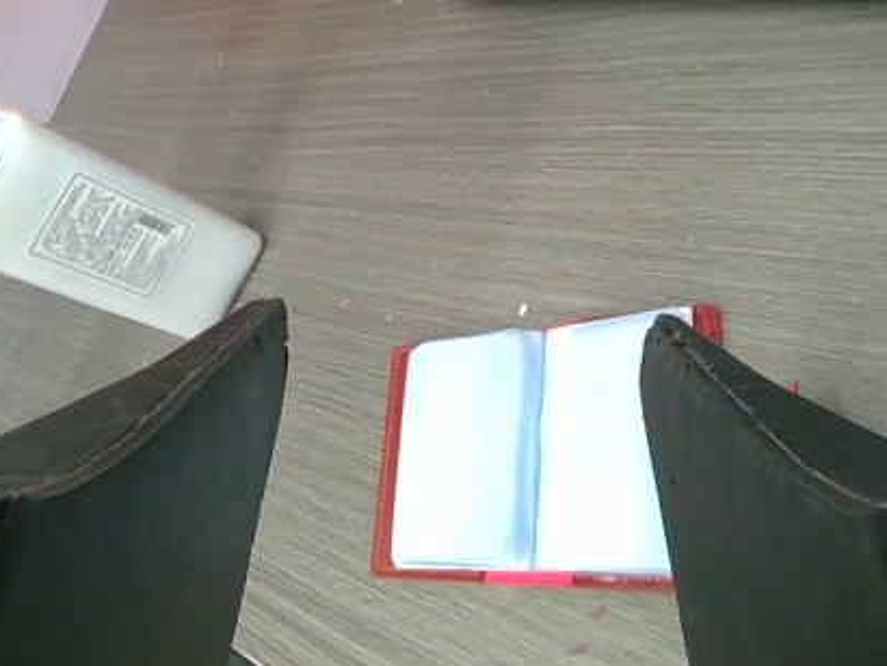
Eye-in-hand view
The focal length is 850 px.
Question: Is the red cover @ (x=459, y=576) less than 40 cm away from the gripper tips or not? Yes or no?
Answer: yes

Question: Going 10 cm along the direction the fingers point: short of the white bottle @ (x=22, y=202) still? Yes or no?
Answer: yes

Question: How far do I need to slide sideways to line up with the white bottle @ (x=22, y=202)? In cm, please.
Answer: left by 21.4

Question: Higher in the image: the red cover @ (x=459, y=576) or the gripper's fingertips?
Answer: the gripper's fingertips

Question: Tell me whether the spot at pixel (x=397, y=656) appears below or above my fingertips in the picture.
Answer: below

